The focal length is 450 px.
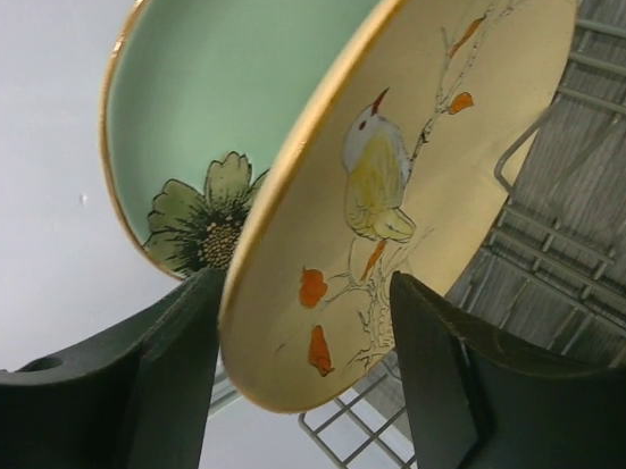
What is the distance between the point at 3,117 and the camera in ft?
0.76

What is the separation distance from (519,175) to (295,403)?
0.17m

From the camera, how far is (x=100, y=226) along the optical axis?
300 mm

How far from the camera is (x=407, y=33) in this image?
119 mm

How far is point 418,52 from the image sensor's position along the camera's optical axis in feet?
0.44

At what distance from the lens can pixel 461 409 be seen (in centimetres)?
8.3

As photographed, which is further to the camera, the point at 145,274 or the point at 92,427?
the point at 145,274

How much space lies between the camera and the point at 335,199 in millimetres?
150

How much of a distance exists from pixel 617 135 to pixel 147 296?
33.1 cm

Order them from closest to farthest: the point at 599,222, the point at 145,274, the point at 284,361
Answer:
the point at 284,361 < the point at 599,222 < the point at 145,274

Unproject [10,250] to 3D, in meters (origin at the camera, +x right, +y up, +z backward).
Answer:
(-0.181, -0.009, -0.266)

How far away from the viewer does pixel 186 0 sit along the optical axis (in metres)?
0.15

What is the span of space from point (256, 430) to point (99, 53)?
1.186 feet

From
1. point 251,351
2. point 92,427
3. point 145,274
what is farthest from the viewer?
point 145,274

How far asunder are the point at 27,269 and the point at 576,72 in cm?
33.1

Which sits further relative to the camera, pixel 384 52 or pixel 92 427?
pixel 384 52

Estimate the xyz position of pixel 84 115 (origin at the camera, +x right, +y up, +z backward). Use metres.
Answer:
(-0.133, 0.069, -0.257)

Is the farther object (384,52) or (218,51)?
(218,51)

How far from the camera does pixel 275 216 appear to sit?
107mm

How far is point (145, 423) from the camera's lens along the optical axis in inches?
3.22

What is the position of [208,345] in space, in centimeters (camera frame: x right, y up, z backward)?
(-3.0, -3.2, -12.8)

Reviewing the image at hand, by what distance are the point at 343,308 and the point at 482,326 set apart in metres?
0.11
